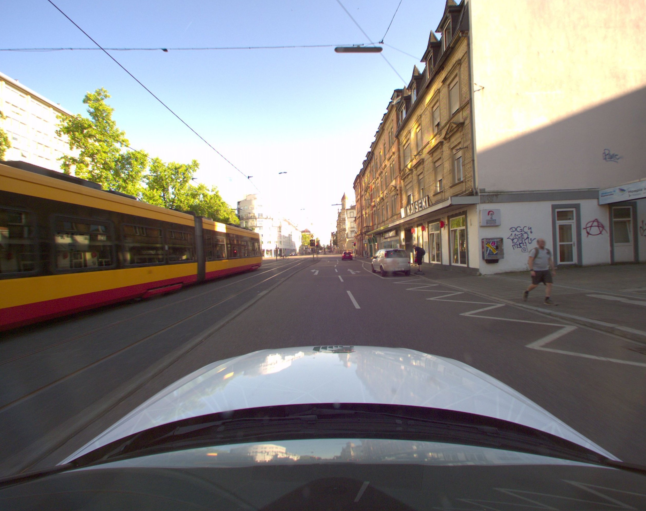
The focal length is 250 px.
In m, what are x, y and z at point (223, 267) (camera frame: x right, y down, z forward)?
(-5.61, 0.69, 14.45)

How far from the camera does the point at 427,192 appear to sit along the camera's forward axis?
18.4 meters

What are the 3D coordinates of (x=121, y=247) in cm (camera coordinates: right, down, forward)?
(-584, -24, 748)

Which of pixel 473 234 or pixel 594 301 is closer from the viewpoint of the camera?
pixel 594 301

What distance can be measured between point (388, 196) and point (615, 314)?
25087 mm

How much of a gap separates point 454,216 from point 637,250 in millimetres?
8668

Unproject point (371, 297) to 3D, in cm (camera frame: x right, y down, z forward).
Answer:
(159, 134, 813)

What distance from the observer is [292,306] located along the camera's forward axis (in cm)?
687

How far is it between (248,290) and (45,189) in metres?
5.98

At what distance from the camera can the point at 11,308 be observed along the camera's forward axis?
15.7 feet

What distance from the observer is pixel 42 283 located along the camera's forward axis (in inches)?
208

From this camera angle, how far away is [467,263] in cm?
1341

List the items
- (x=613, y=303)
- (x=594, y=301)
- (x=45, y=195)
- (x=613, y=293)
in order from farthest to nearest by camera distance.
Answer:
(x=613, y=293)
(x=594, y=301)
(x=613, y=303)
(x=45, y=195)

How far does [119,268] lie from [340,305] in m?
6.23

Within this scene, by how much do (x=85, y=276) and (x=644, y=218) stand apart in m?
22.8

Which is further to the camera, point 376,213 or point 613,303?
point 376,213

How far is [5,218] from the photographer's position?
21.4ft

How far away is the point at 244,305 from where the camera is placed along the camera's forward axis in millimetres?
6892

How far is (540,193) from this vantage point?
1214 cm

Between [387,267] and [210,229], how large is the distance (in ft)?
32.0

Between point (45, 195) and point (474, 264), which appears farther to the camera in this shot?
point (474, 264)

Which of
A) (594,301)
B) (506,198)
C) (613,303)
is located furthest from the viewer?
(506,198)

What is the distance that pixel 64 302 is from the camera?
5729 millimetres
